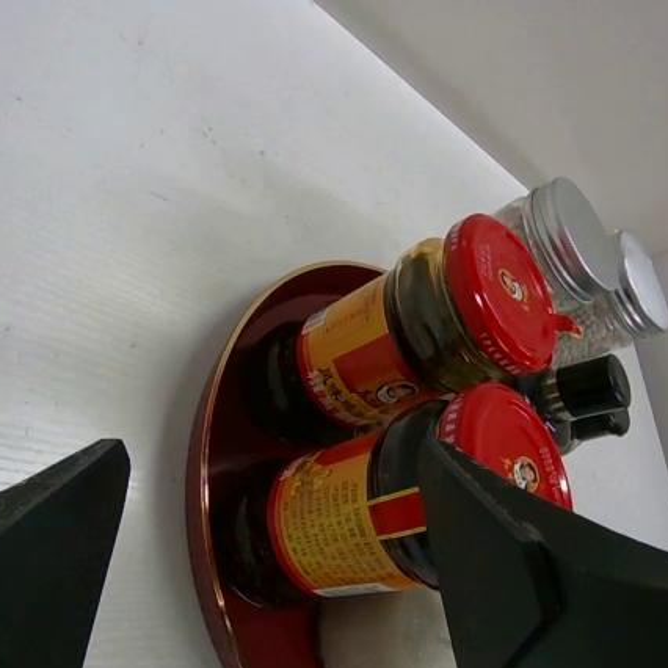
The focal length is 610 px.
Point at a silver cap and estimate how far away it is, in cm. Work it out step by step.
Position in the image: (637, 301)
Edges: (613, 235), (650, 335)
Size in pixels = √((650 - 613)² + (335 - 235)²) = 107 px
Actual size ≈ 5.4 cm
Distance = focal length × actual size / size in pixels = 610 × 5.4 / 107 = 30.8 cm
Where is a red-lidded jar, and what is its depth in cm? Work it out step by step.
Position in the image: (326, 526)
Edges: (360, 438), (420, 585)
Size in pixels = √((420 - 360)² + (585 - 438)²) = 159 px
Actual size ≈ 5.3 cm
Distance = focal length × actual size / size in pixels = 610 × 5.3 / 159 = 20.3 cm
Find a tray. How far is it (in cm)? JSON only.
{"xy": [267, 649], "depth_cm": 26.8}
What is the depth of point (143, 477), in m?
0.26
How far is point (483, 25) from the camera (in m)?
0.55
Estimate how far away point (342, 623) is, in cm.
27.8
